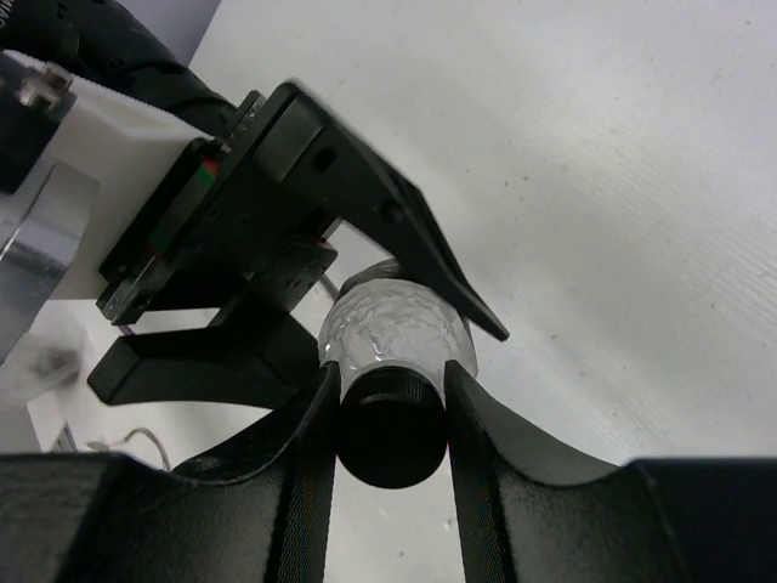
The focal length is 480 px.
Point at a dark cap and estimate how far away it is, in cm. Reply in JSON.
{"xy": [392, 434], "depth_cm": 11.5}
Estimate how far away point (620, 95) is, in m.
0.332
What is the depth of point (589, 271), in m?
0.338
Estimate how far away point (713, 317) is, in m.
0.296
